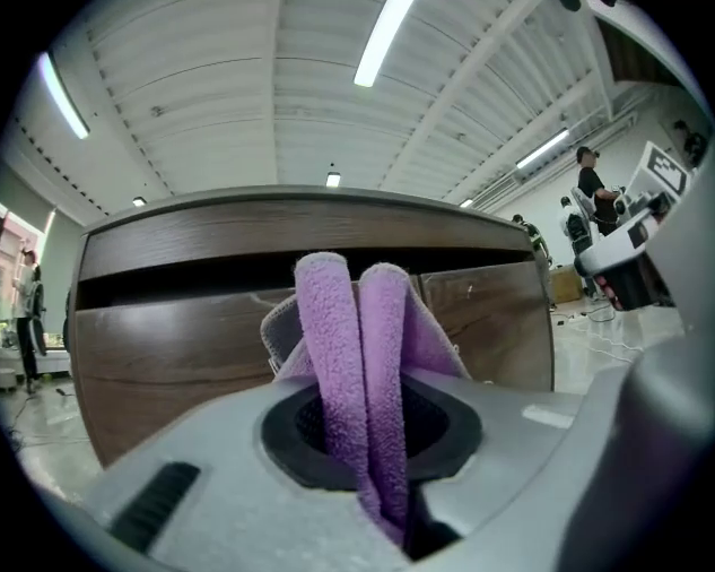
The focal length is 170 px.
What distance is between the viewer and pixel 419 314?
0.359 feet

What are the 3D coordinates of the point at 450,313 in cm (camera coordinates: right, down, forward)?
(10.0, 3.0, 16.9)

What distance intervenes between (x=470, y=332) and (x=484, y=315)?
3.6cm

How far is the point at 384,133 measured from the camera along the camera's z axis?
187.2 centimetres

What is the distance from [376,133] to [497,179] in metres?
3.059

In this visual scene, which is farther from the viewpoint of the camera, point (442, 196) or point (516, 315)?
point (442, 196)

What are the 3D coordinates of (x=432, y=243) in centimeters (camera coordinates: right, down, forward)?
(8.1, -4.6, 17.3)

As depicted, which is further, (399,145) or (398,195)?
(399,145)

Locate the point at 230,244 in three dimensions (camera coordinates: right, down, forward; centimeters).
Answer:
(-9.7, -3.1, 11.2)

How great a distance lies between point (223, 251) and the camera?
0.109 metres

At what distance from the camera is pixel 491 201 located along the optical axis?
10.938 ft

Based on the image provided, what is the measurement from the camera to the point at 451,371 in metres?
0.103

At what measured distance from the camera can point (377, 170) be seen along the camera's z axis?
2586 millimetres

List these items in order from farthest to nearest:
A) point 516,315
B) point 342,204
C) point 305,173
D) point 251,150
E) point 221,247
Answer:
point 305,173 > point 251,150 > point 516,315 > point 342,204 > point 221,247

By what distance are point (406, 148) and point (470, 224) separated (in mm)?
2829

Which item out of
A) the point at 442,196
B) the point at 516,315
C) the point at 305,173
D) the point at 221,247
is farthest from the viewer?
the point at 442,196

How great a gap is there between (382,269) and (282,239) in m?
0.084

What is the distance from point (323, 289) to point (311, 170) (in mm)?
3009

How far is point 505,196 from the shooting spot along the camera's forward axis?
9.994 ft

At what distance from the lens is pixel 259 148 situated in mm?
1726

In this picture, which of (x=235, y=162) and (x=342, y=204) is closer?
(x=342, y=204)

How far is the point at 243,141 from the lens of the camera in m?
1.543

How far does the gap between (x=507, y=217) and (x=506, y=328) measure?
5.084 meters
